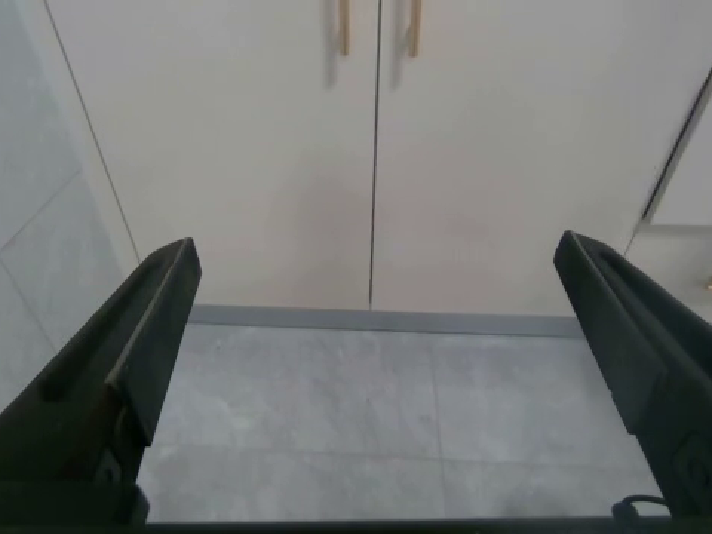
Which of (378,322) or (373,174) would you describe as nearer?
(373,174)

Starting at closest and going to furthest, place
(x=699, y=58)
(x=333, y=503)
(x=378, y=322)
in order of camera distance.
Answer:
(x=699, y=58), (x=333, y=503), (x=378, y=322)

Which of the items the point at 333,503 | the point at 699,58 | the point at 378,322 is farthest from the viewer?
the point at 378,322

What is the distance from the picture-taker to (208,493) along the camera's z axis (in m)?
0.72

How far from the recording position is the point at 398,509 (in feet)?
2.33

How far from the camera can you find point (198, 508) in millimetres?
703

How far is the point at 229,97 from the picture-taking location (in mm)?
611

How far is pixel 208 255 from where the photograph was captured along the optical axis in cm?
79.1

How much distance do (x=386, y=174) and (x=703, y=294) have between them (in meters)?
0.59

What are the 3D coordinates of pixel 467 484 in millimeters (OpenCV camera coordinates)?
(173, 339, 742)

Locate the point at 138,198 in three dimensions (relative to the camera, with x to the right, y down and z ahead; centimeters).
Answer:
(-33.2, -10.5, 71.7)

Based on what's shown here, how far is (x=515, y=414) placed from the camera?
831mm

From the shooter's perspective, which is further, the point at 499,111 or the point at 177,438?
the point at 177,438

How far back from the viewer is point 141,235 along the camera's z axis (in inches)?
30.09

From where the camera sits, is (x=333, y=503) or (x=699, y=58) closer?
(x=699, y=58)

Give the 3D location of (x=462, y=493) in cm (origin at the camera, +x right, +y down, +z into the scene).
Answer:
(16.2, 34.8, 73.1)

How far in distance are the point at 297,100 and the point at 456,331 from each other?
56.7cm

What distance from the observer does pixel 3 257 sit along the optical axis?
1.763 feet

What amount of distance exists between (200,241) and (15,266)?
268mm

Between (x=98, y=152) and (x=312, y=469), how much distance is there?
1.891ft

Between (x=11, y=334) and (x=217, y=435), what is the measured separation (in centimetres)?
36.3

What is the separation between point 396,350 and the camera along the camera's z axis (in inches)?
37.00

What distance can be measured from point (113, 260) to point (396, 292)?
0.48 metres
